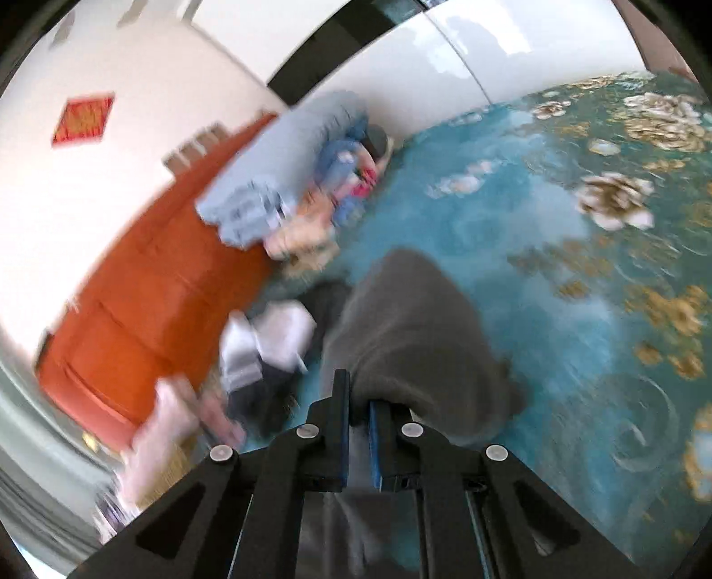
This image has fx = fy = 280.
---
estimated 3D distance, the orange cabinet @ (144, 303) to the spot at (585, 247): 46 in
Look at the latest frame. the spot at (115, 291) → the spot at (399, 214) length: 39 in
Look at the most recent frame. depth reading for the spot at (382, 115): 53 in
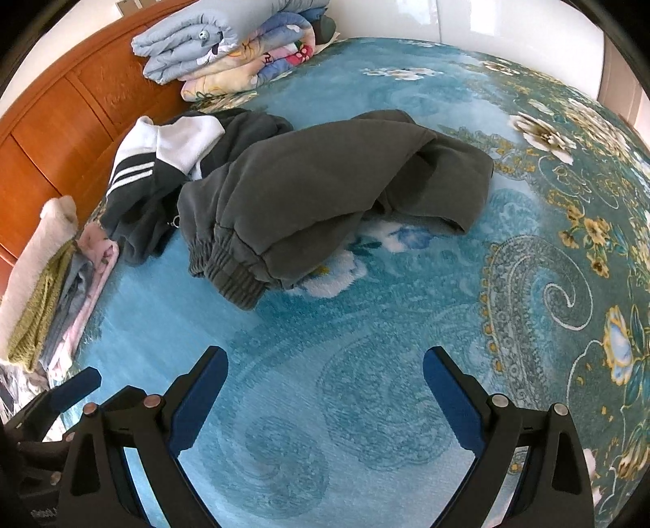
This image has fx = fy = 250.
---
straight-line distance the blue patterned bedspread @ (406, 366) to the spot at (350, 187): 6 in
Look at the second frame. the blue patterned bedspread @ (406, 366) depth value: 7 in
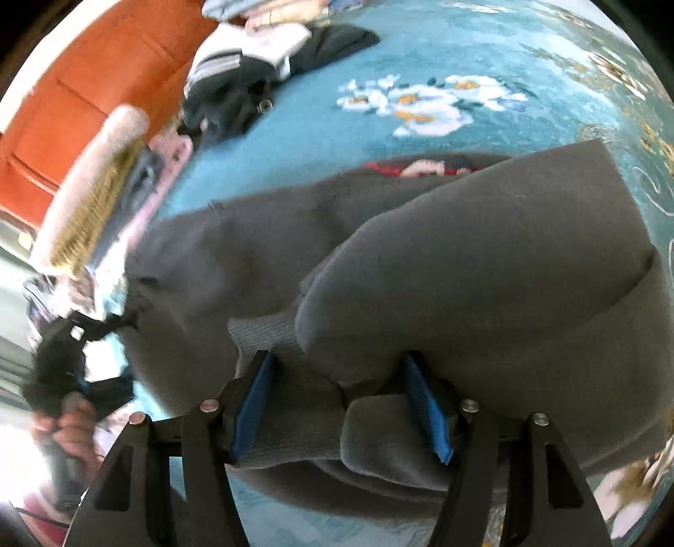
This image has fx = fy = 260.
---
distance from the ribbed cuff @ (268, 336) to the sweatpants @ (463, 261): 4 in
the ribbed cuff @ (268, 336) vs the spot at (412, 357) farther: the ribbed cuff @ (268, 336)
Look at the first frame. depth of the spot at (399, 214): 28 in
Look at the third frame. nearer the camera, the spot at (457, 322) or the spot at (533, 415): the spot at (533, 415)
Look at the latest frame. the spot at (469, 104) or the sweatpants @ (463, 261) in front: the sweatpants @ (463, 261)
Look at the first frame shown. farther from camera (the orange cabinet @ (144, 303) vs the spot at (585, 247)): the orange cabinet @ (144, 303)
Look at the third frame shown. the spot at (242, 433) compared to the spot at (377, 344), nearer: the spot at (242, 433)
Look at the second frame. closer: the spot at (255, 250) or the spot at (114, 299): the spot at (255, 250)
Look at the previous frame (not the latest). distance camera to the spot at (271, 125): 14 in
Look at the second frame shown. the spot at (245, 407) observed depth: 8 in
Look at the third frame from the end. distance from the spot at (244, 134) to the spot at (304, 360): 50 in
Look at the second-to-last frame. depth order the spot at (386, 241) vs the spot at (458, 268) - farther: the spot at (386, 241)
